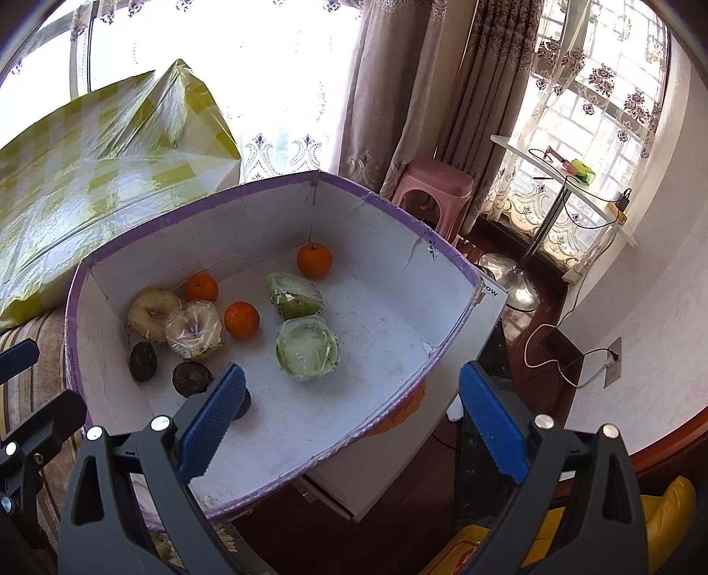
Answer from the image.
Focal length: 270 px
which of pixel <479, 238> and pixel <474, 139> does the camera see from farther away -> Pixel <479, 238>, it's more distant.
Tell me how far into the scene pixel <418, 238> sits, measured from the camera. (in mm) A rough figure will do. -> 274 mm from the camera.
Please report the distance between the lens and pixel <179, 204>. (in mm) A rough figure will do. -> Somewhere near 237 mm.
